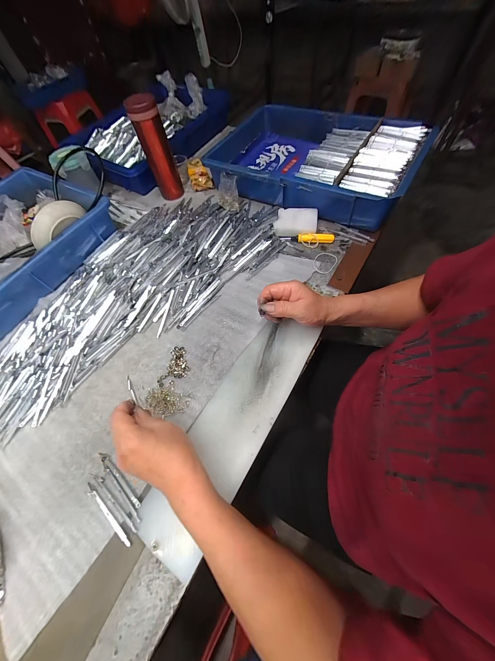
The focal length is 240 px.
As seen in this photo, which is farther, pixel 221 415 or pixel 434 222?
pixel 434 222

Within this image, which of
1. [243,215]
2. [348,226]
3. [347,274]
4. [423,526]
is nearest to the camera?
[423,526]

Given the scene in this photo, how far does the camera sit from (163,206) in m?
0.55

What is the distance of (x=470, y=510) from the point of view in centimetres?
15.5

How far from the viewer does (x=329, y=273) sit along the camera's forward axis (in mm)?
426

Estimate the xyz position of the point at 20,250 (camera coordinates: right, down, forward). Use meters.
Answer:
(-0.457, -0.161, 0.477)

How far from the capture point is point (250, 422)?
32.0 centimetres

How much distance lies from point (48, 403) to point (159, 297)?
0.773 feet

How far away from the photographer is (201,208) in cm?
54.8

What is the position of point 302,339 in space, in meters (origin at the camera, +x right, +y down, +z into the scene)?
(0.086, 0.014, 0.369)

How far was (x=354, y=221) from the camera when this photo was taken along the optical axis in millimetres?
463

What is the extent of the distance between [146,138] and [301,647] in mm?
743

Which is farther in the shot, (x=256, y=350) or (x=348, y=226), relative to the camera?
(x=348, y=226)

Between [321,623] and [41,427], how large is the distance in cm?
40.9

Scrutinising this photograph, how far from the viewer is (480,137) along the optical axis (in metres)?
1.22

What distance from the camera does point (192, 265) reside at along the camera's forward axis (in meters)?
0.45

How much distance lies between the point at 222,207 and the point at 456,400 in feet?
1.76

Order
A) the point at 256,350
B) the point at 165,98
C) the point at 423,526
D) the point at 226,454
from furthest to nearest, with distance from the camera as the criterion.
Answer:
the point at 165,98 → the point at 256,350 → the point at 226,454 → the point at 423,526

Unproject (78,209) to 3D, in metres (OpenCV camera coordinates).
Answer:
(-0.326, -0.233, 0.457)

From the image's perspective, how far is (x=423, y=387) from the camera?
0.23 meters

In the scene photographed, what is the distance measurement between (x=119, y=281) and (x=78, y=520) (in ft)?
1.16

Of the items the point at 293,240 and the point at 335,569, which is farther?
the point at 293,240

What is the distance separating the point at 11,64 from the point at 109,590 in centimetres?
246.8
